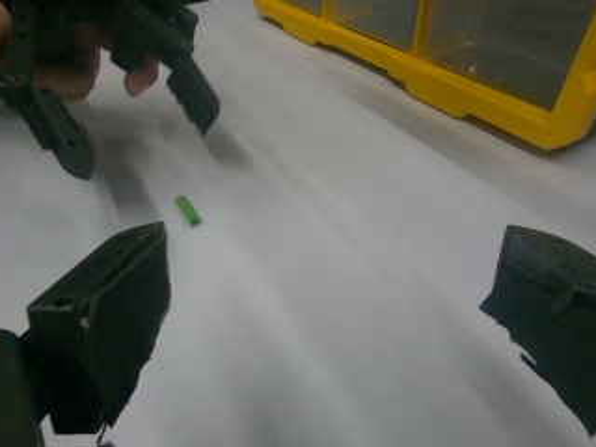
Q: Tell me the distance from the camera to the spot at pixel x=203, y=123. Roughly is fine. Reply in plain English.
A: Its depth is about 23 centimeters.
Q: What distance is there between the spot at pixel x=313, y=123 and the spot at pixel x=371, y=94? Roughly is fine. Reply in plain English.
A: Best guess: 7 centimeters.
Q: Depth to the spot at pixel x=401, y=101, please. Roughly is fine. Reply in plain English.
A: I'd estimate 32 centimeters.
Q: Which one's further back, the spot at pixel x=90, y=328 or the spot at pixel x=425, y=19? Reply in plain English.
A: The spot at pixel x=425, y=19 is the farther one.
